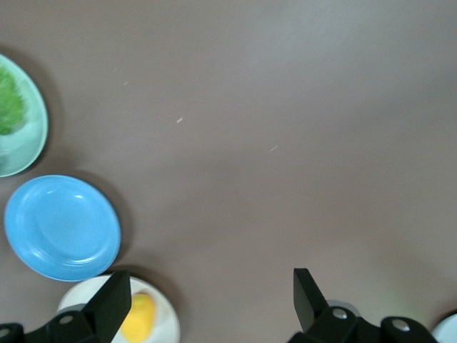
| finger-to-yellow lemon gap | 397 mm |
